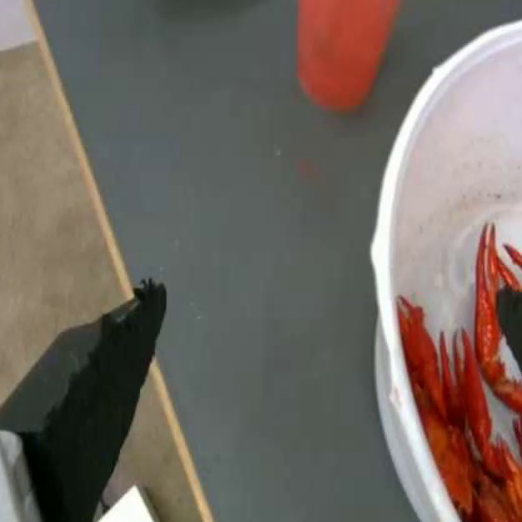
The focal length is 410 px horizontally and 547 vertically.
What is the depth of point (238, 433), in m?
0.221
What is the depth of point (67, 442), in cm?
7.5
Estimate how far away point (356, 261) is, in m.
0.258
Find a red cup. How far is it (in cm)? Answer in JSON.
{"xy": [343, 32], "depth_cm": 24.0}
